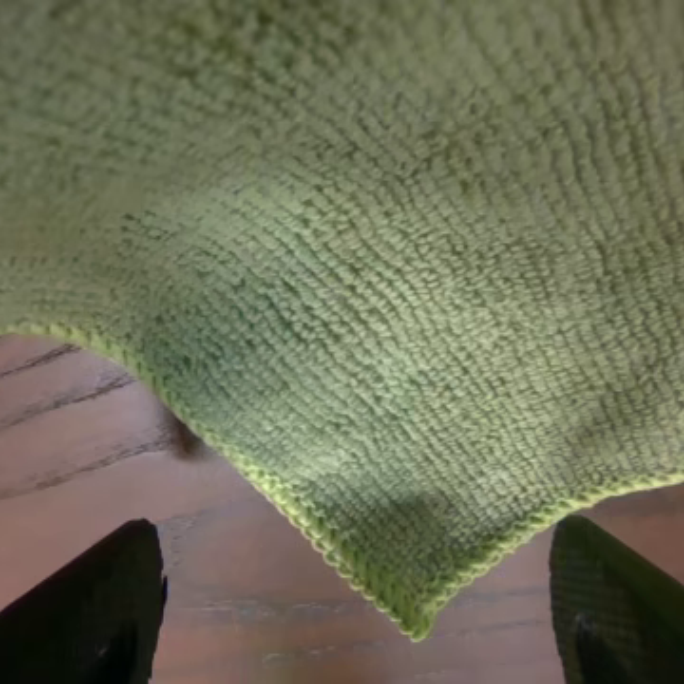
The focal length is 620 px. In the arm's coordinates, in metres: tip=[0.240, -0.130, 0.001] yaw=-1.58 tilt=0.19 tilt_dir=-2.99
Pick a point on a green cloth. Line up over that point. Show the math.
Green cloth: pixel (494, 247)
Going straight down, the gripper lands at: (346, 550)
Error right in the picture ≈ 0.018 m
Error up in the picture ≈ 0.050 m
Picture right, in the arm's axes = (cos(yaw), sin(yaw)) = (cos(-1.58), sin(-1.58)) = (-0.009, -1.000)
Picture up, in the arm's axes = (-sin(yaw), cos(yaw)) = (1.000, -0.009)
Move = error right × picture right + error up × picture up = 0.018 × (-0.009, -1.000) + 0.050 × (1.000, -0.009) = (0.050, -0.018) m
Target = tip + move = (0.240, -0.130) + (0.050, -0.018) = (0.290, -0.148) m
Length of the move = √(0.050² + (-0.018)²) = 0.053 m
Lined up already (within 0.02 m)? 0.053 ≥ 0.02, so no
